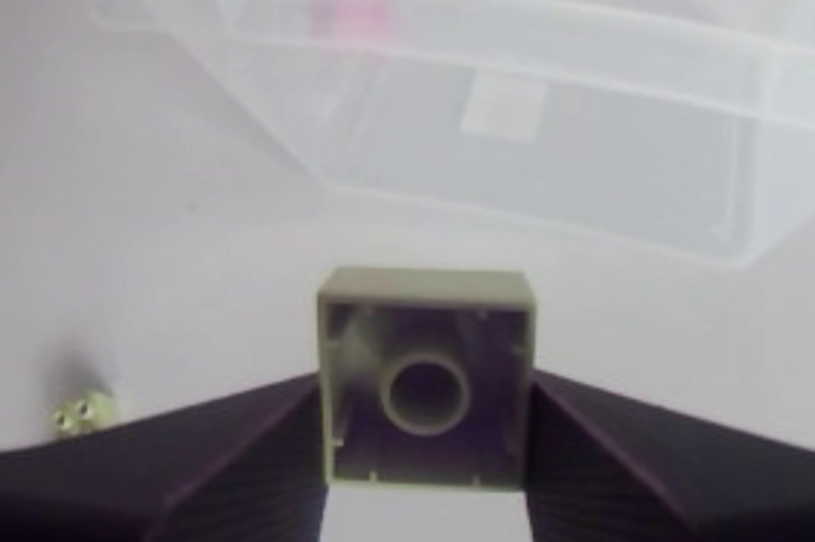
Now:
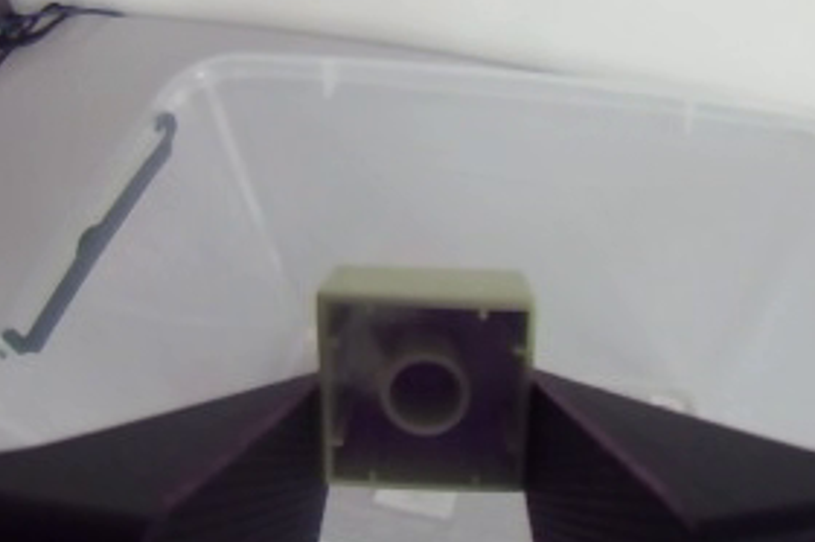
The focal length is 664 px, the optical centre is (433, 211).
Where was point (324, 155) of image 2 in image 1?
out of view
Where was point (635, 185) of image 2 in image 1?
out of view
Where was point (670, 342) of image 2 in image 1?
out of view
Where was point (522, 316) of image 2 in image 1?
on the gripper
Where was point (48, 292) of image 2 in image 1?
out of view
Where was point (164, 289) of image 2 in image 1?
out of view
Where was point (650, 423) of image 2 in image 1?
on the gripper
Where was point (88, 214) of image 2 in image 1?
out of view
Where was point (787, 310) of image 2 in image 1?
out of view
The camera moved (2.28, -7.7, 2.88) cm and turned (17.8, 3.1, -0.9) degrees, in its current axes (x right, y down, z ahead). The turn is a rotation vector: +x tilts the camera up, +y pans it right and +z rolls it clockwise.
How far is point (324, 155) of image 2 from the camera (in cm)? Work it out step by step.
Same point in image 1: out of view, so can't triangulate
Estimated depth ≈ 28.6 cm
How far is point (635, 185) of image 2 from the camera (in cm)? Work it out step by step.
Same point in image 1: out of view, so can't triangulate
Estimated depth ≈ 25.3 cm
